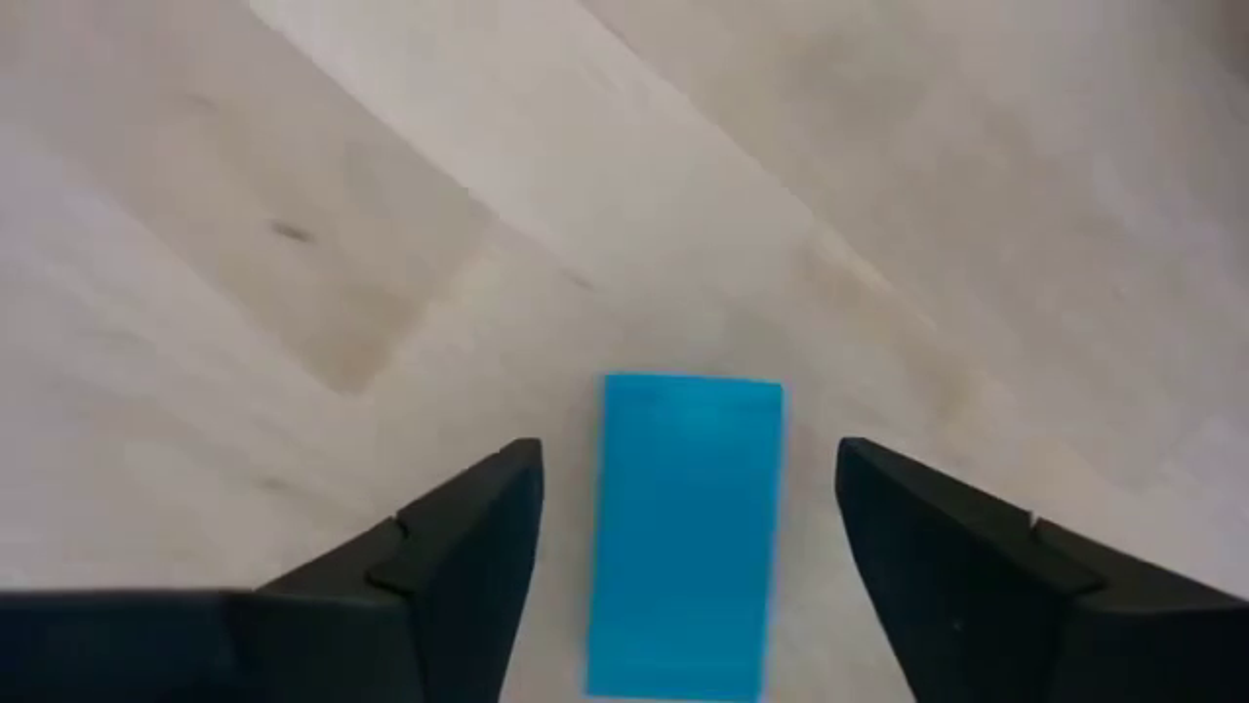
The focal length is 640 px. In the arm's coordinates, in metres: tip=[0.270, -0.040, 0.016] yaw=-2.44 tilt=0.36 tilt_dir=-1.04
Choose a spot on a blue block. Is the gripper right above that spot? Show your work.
Blue block: at (691, 428)
Spot straight below the gripper: (668, 442)
Gap right in the picture ~ 0.005 m
Gap up in the picture ~ 0.003 m
Picture right, in the arm's axes = (cos(yaw), sin(yaw)) = (cos(-2.44), sin(-2.44)) = (-0.764, -0.645)
Picture up, in the arm's axes = (-sin(yaw), cos(yaw)) = (0.645, -0.764)
Move = gap right * picture right + gap up * picture up = 0.005 * (-0.764, -0.645) + 0.003 * (0.645, -0.764) = (-0.002, -0.006) m
Target = tip + move = (0.270, -0.040) + (-0.002, -0.006) = (0.268, -0.046) m
Distance to move = sqrt((-0.002)**2 + (-0.006)**2) = 0.006 m
Lined up (within 0.02 m)? 0.006 < 0.02, so yes
